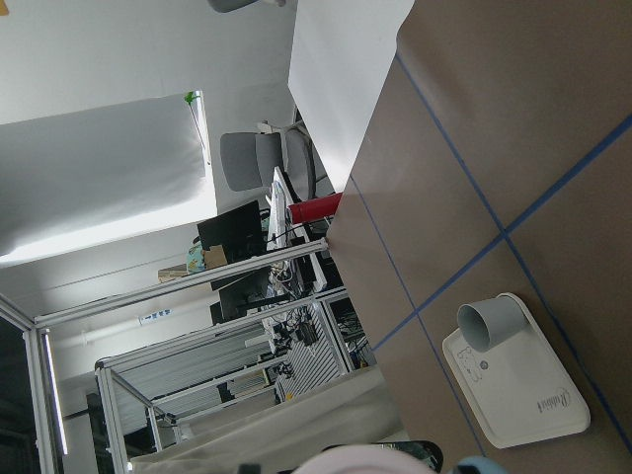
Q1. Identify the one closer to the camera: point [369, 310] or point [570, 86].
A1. I'd say point [570, 86].

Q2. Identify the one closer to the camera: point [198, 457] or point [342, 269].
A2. I'd say point [342, 269].

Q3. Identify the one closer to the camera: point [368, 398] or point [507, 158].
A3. I'd say point [507, 158].

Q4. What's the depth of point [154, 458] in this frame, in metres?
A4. Depth: 1.7 m.

